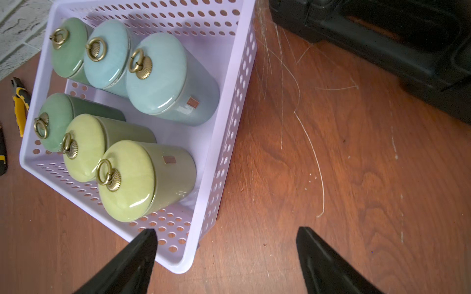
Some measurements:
For the pale blue canister at pixel 172,88 to end up where the basket at pixel 211,27 is, the camera-frame move is 33 mm right, 89 mm up and 51 mm forward.
The answer for where the yellow-green canister at pixel 146,174 is vertically in the image relative to the basket at pixel 211,27 is down.
